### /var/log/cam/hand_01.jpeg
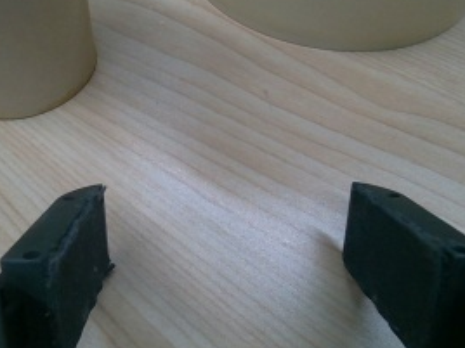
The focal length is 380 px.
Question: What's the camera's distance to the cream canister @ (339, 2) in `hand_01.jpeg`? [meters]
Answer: 0.137m

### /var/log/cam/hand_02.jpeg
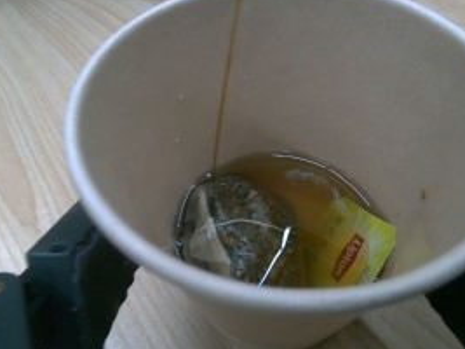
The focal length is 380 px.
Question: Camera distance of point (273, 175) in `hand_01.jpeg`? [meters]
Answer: 0.121m

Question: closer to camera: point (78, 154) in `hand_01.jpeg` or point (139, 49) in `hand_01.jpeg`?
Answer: Point (78, 154) in `hand_01.jpeg`

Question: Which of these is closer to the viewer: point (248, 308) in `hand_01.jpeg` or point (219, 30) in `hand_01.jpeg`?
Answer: Point (248, 308) in `hand_01.jpeg`

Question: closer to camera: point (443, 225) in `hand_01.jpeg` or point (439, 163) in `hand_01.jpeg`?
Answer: Point (443, 225) in `hand_01.jpeg`

